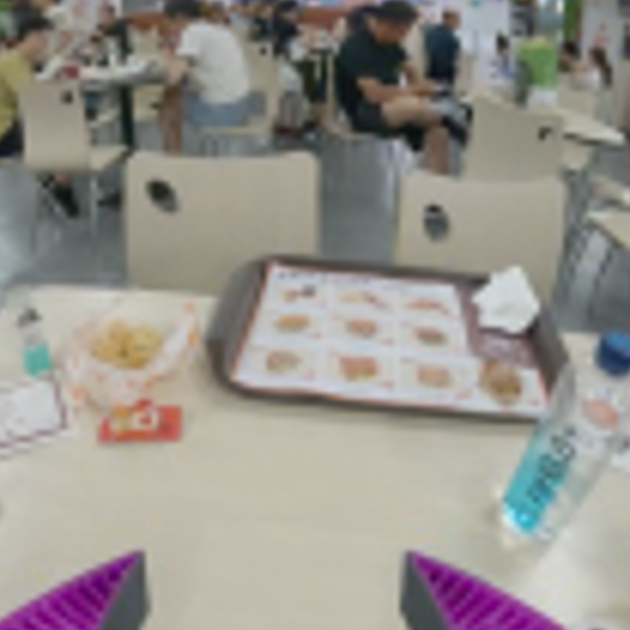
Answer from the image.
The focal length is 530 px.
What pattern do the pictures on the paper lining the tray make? Rows of small food pictures
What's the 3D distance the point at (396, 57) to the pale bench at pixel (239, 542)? 105.9 inches
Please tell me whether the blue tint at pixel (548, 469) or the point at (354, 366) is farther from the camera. The point at (354, 366)
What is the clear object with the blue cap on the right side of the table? Bottle
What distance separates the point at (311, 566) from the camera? 15.6 inches
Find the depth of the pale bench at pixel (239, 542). 16.2 inches
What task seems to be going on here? The gripper seems to be clearing up a table after a meal.
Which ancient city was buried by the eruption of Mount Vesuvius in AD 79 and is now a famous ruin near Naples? Pompeii was buried by the eruption of Mount Vesuvius.
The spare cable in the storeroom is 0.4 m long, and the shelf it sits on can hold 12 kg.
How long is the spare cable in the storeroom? The spare cable is 0.4 m long.
